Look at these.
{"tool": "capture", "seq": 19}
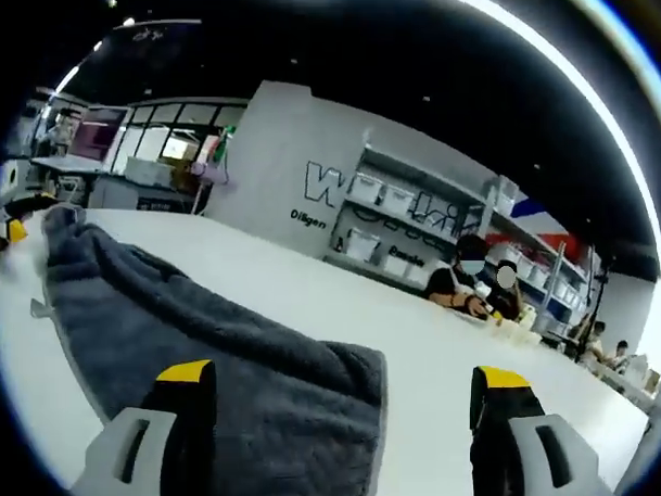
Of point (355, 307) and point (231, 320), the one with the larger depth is point (355, 307).
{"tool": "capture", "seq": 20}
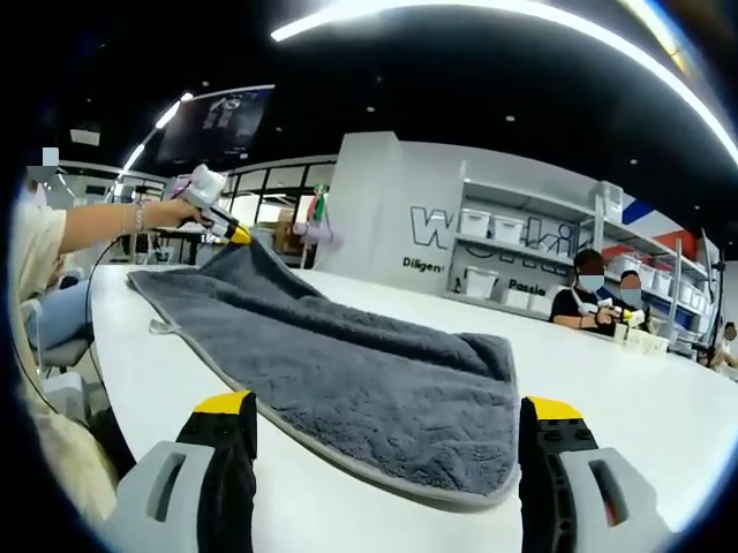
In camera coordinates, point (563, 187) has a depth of 226.3 centimeters.
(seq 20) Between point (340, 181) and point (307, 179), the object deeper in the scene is point (307, 179).
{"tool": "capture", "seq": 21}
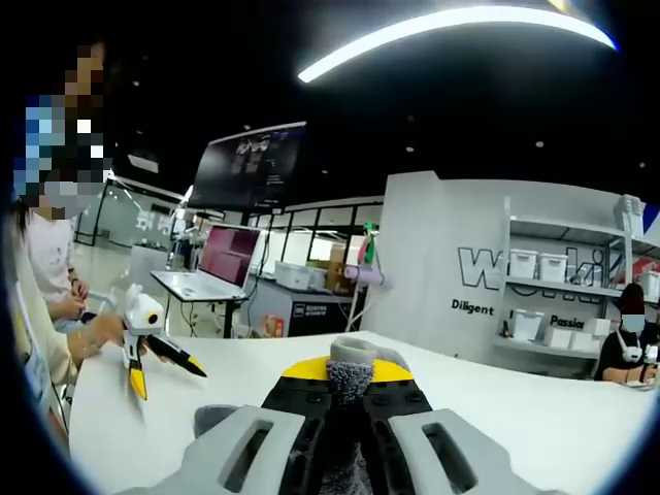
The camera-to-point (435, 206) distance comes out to 262.5 centimeters.
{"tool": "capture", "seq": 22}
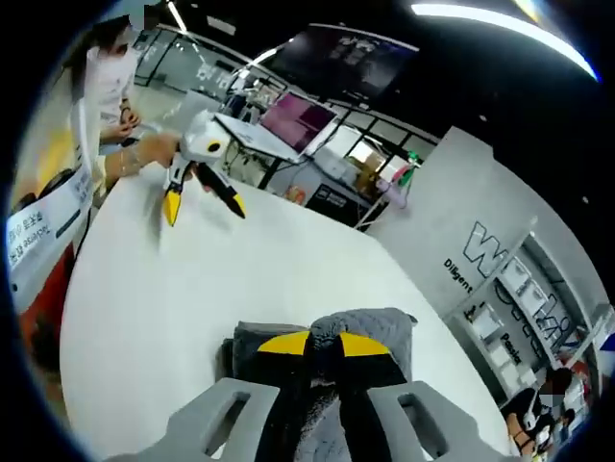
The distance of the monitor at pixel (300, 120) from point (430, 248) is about 235.1 centimeters.
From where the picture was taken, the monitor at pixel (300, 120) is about 70.9 centimeters away.
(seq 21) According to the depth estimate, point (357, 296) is 289.4 centimeters from the camera.
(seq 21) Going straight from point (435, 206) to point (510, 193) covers 106.9 centimeters.
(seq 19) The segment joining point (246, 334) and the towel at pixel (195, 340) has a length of 6.3 centimeters.
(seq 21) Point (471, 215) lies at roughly 235.8 centimeters from the camera.
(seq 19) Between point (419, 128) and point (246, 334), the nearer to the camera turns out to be point (246, 334).
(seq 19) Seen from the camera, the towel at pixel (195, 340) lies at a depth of 21.2 centimeters.
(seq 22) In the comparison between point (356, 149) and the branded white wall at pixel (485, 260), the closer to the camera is the branded white wall at pixel (485, 260).
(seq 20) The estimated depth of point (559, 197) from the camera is 228.5 centimeters.
